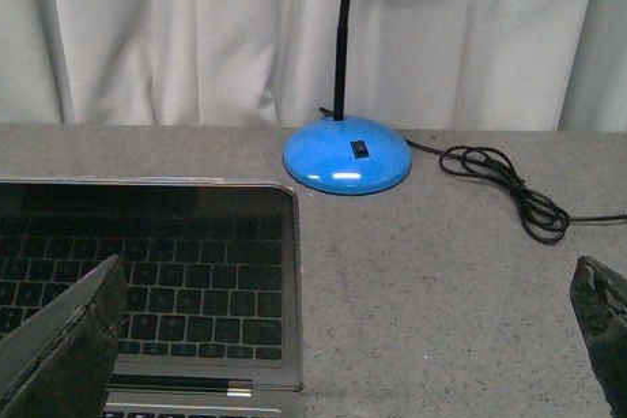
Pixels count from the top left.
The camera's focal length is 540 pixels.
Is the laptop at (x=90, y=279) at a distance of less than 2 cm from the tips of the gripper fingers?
Nope
